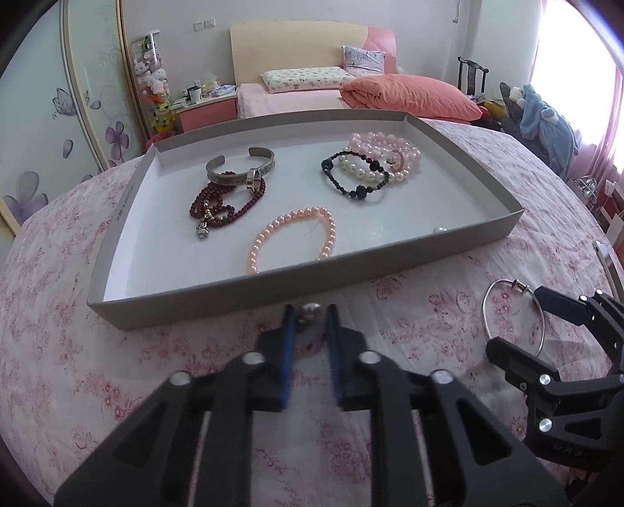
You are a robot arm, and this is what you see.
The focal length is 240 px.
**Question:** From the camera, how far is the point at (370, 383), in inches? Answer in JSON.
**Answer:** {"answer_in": 2.7}

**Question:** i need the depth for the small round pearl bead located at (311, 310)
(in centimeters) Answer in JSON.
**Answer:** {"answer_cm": 12.5}

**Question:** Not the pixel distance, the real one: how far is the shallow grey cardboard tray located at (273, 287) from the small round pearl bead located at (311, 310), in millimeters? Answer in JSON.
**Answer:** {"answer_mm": 25}

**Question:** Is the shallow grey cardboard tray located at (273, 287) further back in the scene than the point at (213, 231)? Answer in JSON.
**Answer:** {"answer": false}

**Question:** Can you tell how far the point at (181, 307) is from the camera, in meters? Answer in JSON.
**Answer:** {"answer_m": 0.110}

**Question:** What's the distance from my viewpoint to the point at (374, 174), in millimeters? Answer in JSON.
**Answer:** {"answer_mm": 202}

